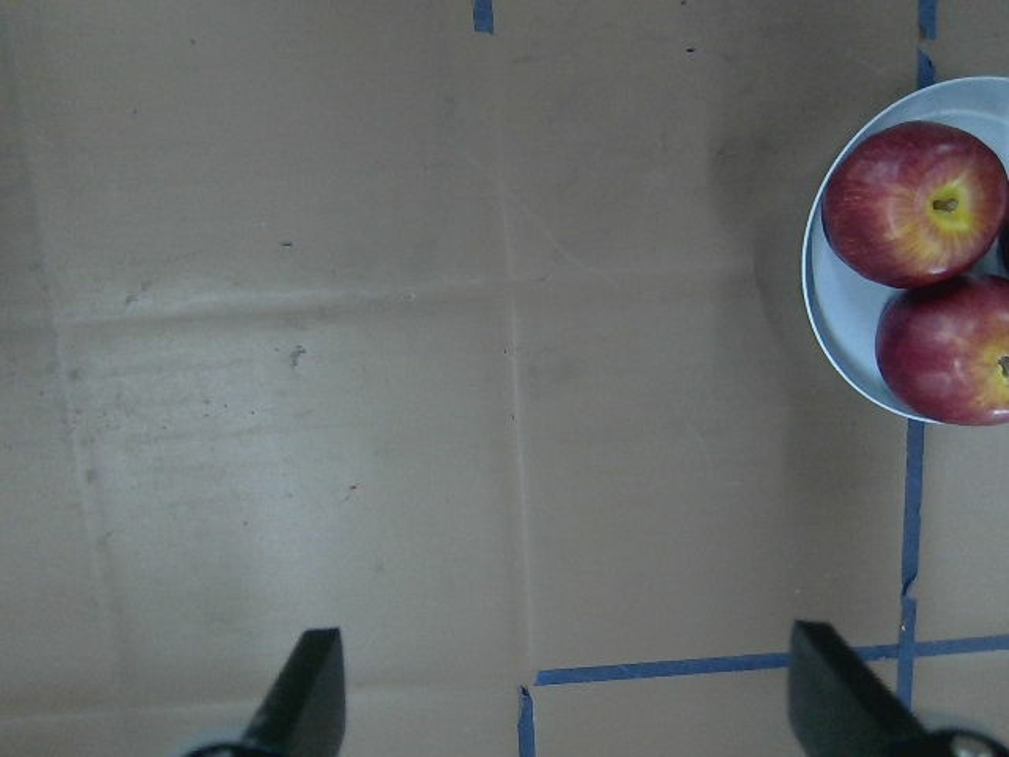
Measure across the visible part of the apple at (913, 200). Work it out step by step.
Actual size ≈ 7.7 cm
Edge pixels: (853, 148), (978, 257)
Apparent size = sqrt((978 - 853)^2 + (257 - 148)^2) = 166 px
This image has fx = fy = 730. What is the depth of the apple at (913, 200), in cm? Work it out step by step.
Depth = focal length * actual size / apparent size = 730 * 7.7 / 166 = 33.9 cm
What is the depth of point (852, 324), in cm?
40.4
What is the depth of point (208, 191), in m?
0.392
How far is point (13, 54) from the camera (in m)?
0.377
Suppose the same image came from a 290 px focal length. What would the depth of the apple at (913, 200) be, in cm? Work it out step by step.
Depth = focal length * actual size / apparent size = 290 * 7.7 / 166 = 13.5 cm
